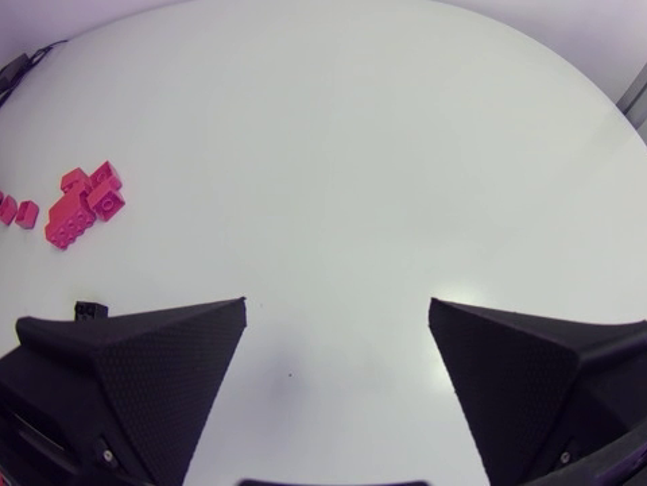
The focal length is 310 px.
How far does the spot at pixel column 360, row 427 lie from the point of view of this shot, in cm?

19.9 cm

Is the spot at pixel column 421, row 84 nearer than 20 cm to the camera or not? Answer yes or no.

no

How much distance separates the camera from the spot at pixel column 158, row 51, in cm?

39.5 cm

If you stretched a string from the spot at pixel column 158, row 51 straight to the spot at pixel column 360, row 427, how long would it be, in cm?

58.9 cm

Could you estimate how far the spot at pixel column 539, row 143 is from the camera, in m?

0.296 m

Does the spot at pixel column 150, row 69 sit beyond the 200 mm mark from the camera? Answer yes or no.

yes

